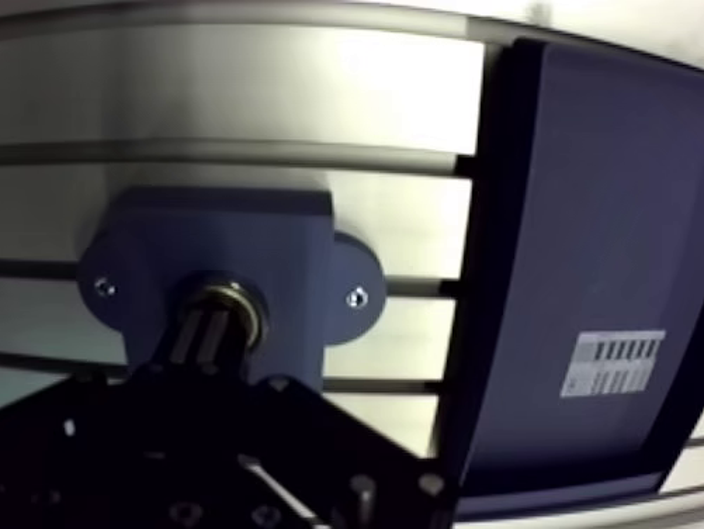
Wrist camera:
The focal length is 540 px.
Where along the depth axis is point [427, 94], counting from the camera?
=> Approximately 17.7 centimeters
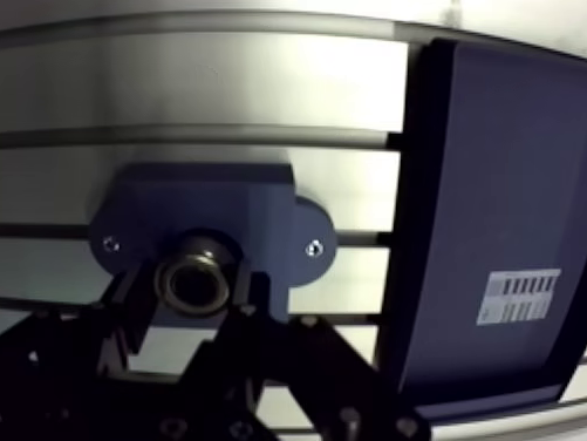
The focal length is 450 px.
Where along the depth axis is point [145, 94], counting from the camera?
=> Approximately 18.2 centimeters
